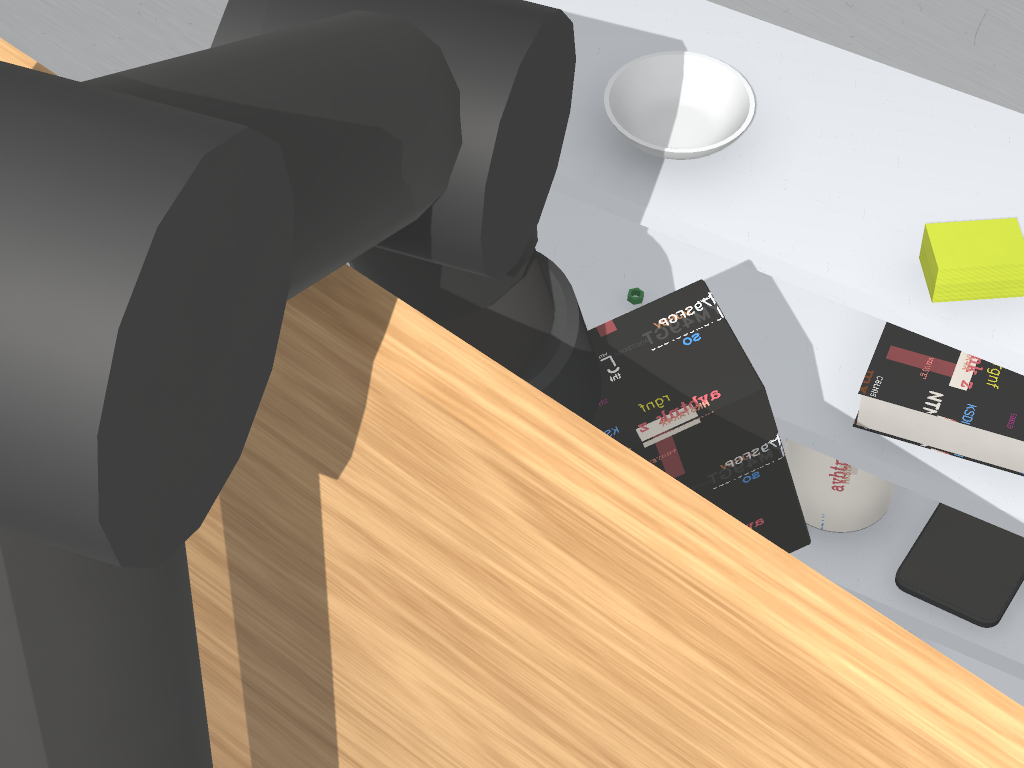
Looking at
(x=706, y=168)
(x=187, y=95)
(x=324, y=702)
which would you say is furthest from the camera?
(x=706, y=168)

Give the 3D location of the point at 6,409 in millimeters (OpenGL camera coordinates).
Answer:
(-79, -4, -397)

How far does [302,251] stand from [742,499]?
1.409 ft

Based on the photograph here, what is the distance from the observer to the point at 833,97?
1548 millimetres

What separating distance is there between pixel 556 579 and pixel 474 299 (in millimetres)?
150

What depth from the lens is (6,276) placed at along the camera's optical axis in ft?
1.297

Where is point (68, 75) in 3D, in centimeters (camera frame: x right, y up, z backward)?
(-44.8, 31.2, -256.6)

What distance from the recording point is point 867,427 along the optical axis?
1.544m

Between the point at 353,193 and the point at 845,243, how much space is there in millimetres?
929

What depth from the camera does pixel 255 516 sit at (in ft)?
2.386

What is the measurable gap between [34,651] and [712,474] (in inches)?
19.02

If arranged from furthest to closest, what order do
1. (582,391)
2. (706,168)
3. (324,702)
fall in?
(706,168), (582,391), (324,702)

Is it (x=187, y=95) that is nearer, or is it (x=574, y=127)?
(x=187, y=95)

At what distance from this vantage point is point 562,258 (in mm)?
1639

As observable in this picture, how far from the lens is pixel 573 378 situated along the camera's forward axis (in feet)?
2.711

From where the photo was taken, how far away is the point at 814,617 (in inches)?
22.73

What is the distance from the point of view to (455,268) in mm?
715

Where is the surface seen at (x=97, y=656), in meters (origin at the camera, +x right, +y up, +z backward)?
(-0.077, -0.051, -0.473)

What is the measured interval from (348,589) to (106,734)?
0.225 meters

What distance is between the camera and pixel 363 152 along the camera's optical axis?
575mm

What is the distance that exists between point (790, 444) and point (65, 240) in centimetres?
126.2

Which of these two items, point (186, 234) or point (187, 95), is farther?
point (187, 95)

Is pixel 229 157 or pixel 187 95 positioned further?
pixel 187 95
